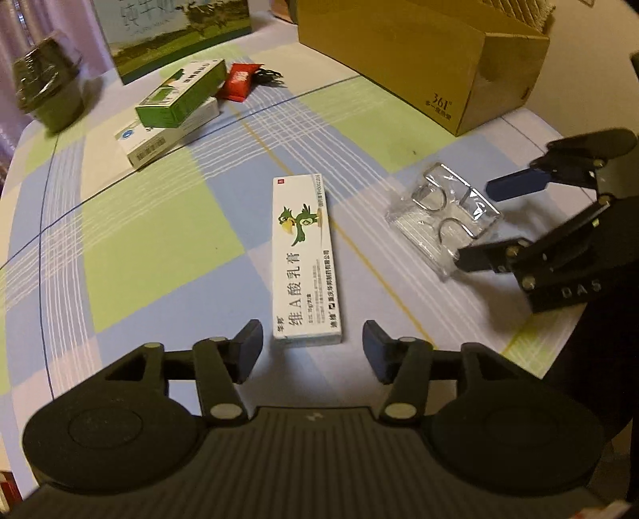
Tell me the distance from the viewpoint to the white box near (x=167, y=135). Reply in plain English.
Estimated at 28.6cm.
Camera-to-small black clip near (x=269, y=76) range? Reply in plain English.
Its depth is about 33.6cm.
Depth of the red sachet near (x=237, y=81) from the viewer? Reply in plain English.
Roughly 32.6cm from the viewpoint.
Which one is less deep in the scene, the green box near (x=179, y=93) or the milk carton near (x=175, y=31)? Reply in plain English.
That's the green box.
